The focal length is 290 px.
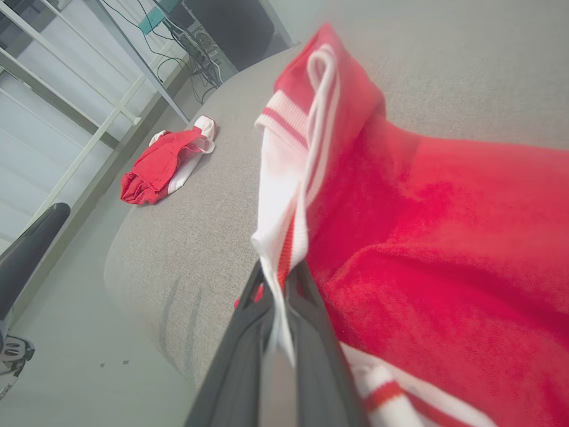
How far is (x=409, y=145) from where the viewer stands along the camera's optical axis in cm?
20.3

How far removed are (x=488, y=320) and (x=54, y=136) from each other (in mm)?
2314

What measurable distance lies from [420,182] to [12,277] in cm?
25.8

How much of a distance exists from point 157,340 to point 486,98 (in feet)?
1.176

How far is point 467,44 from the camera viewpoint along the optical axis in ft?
0.802

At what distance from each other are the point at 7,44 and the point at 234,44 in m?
1.239

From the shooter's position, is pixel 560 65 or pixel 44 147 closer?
pixel 560 65

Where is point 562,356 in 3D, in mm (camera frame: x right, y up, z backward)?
(108, -56, -108)

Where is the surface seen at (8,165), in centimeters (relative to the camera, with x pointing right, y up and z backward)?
(-164.0, 29.0, -167.9)

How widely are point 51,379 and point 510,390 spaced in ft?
5.236

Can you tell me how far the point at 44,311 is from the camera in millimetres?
1546

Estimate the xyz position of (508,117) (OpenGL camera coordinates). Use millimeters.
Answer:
(137, 59, -184)

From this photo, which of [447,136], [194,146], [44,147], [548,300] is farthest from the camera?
[44,147]

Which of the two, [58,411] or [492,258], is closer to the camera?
[492,258]

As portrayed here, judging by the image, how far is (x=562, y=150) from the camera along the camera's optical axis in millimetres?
152

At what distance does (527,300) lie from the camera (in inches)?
4.83

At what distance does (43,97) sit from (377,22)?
2.079 metres

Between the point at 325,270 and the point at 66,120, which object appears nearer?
the point at 325,270

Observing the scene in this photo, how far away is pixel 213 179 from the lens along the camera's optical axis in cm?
37.2

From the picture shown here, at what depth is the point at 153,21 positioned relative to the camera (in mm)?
1275

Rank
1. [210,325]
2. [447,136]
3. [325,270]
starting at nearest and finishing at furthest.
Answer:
[325,270] < [447,136] < [210,325]

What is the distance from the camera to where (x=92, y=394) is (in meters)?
0.937

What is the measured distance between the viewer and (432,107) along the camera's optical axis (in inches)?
8.88
